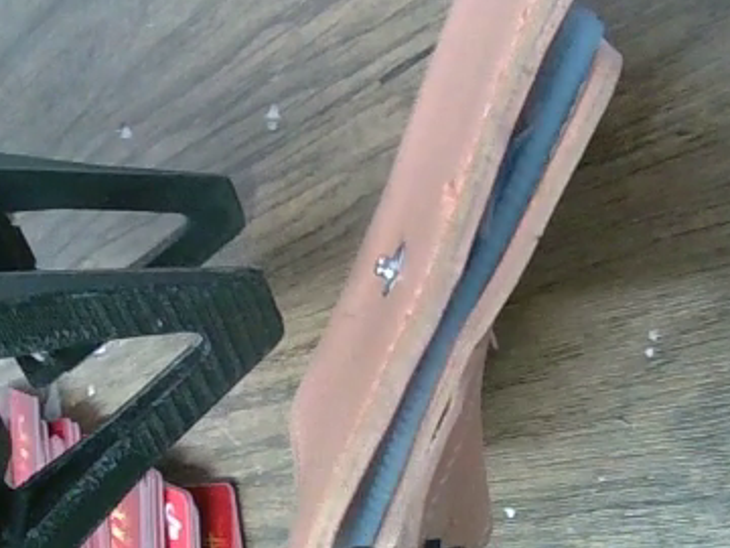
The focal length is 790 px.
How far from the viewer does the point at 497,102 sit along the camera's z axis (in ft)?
0.307

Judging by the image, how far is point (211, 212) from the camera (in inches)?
8.29

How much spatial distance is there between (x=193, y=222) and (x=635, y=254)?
11.6 cm

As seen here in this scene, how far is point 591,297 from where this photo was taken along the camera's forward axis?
0.492 ft

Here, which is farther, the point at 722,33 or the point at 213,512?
the point at 213,512

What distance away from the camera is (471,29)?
0.107 meters

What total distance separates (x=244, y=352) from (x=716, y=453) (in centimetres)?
8.7

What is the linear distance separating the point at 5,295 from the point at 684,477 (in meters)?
0.119

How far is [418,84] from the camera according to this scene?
0.181 meters

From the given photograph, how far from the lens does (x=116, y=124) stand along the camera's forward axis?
0.272m

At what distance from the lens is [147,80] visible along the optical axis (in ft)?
0.851

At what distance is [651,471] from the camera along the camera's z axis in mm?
141

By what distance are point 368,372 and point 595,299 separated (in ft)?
0.195

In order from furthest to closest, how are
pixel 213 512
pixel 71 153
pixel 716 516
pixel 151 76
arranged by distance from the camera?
pixel 71 153
pixel 151 76
pixel 213 512
pixel 716 516

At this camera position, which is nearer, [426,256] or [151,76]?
[426,256]

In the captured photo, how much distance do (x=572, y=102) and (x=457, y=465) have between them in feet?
0.167

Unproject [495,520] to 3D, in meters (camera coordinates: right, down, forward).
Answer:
(0.028, 0.052, 0.164)

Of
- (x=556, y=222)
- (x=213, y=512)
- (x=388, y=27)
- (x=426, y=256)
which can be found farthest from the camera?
(x=213, y=512)

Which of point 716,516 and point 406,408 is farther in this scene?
point 716,516

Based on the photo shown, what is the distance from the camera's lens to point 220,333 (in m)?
0.147

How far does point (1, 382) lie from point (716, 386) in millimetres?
295

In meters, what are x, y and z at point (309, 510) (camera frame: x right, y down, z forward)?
(-0.008, 0.035, 0.115)

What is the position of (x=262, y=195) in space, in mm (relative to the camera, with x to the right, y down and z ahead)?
(-28, -21, 218)
